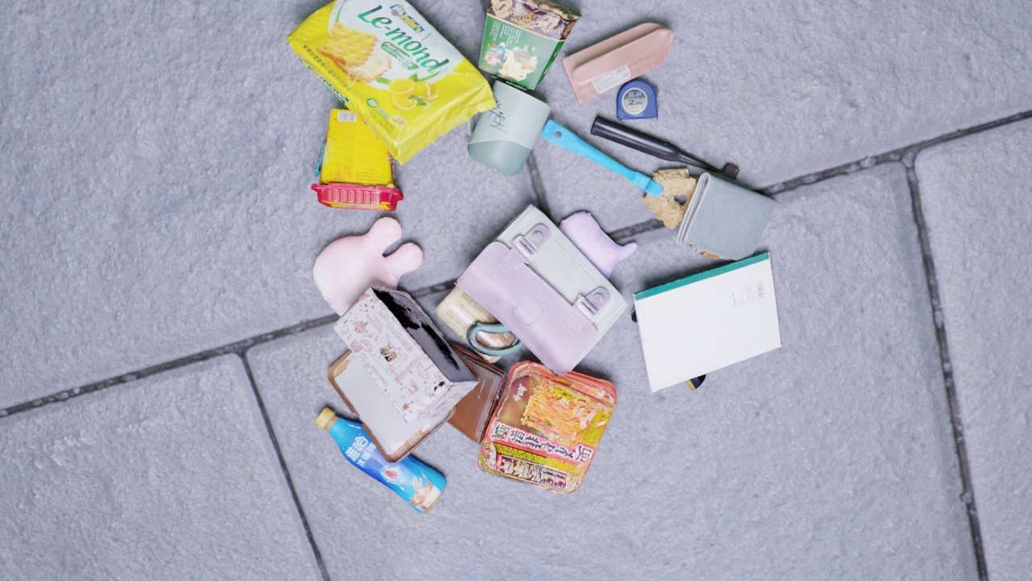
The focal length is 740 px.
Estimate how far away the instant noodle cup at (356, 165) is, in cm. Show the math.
Edges: (346, 109), (346, 208)
Physical size across the line of sight ≈ 13.5 cm
Size in the image = 208 - 109 = 99 px
Distance from the camera = focal length × physical size / size in the image = 740 × 13.5 / 99 = 100.9 cm
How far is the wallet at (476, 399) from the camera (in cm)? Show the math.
Edges: (474, 352), (474, 442)
Physical size across the line of sight ≈ 13.0 cm
Size in the image = 442 - 352 = 90 px
Distance from the camera = focal length × physical size / size in the image = 740 × 13.0 / 90 = 106.9 cm
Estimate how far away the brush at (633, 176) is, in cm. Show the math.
Edges: (547, 120), (682, 215)
Physical size across the line of sight ≈ 22.6 cm
Size in the image = √((682 - 547)² + (215 - 120)²) = 165 px
Distance from the camera = focal length × physical size / size in the image = 740 × 22.6 / 165 = 101.4 cm
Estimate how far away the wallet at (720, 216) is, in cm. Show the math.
Edges: (688, 205), (762, 235)
Physical size across the line of sight ≈ 10.9 cm
Size in the image = √((762 - 688)² + (235 - 205)²) = 80 px
Distance from the camera = focal length × physical size / size in the image = 740 × 10.9 / 80 = 100.8 cm
